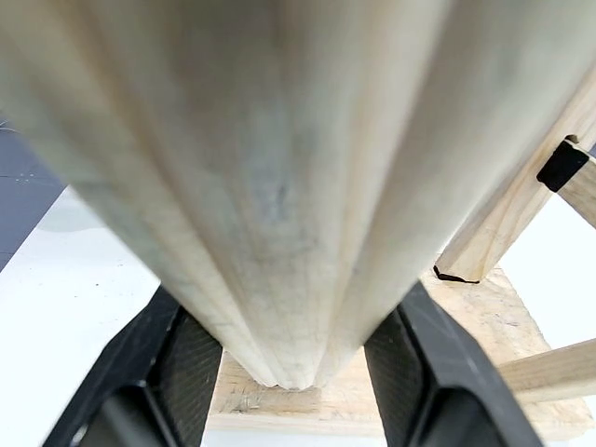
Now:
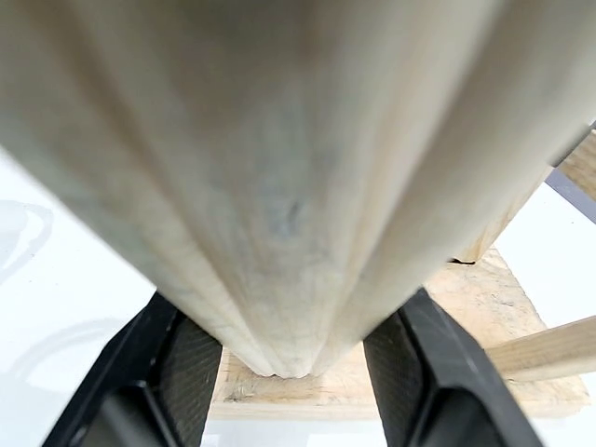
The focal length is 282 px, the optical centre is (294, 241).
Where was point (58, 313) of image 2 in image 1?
hidden
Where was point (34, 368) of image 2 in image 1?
hidden
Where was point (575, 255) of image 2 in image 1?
out of view
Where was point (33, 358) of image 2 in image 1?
hidden
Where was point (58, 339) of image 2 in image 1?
hidden
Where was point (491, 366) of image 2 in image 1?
on the gripper
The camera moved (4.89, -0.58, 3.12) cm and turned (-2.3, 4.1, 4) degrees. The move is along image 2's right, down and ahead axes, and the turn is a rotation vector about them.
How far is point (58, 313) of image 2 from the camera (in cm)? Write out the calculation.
In image 1: hidden, so can't triangulate
Estimated depth ≈ 17.7 cm
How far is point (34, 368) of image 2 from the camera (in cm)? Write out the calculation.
In image 1: hidden, so can't triangulate
Estimated depth ≈ 15.4 cm
